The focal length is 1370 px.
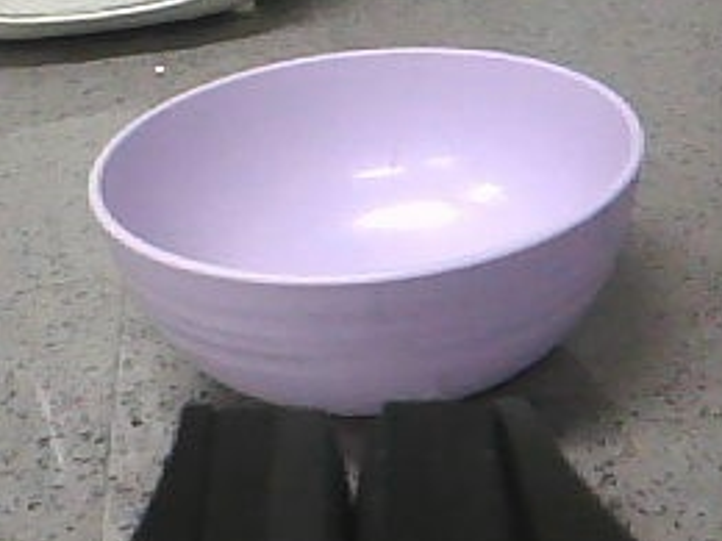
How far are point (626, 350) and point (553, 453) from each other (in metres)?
0.25

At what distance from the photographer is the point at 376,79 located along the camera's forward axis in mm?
391

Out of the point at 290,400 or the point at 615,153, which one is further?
the point at 615,153

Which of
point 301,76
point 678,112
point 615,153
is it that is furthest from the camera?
point 678,112

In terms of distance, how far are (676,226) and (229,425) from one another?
0.32 m

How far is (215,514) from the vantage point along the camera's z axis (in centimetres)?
9.5

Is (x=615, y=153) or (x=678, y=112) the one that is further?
(x=678, y=112)

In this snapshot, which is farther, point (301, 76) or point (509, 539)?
point (301, 76)

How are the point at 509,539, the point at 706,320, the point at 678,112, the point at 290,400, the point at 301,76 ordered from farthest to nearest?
the point at 678,112, the point at 301,76, the point at 706,320, the point at 290,400, the point at 509,539

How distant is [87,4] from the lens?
22.26 inches

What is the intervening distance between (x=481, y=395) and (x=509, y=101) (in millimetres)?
89

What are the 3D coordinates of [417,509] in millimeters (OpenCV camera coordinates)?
(4, 16, 95)

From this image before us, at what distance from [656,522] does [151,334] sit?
0.15 metres

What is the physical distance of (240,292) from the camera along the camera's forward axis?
11.18 inches

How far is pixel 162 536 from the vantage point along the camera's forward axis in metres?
0.09

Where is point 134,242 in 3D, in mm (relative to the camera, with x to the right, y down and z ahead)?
(-49, -6, 299)

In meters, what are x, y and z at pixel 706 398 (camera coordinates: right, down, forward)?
(0.081, 0.030, 0.329)

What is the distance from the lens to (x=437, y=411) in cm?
10.8

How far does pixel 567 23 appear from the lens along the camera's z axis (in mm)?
571

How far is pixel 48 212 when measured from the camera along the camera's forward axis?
1.489 ft

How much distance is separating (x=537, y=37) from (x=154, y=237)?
26.3cm

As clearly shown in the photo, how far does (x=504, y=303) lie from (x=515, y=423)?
183 mm

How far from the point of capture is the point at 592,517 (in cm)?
9.4
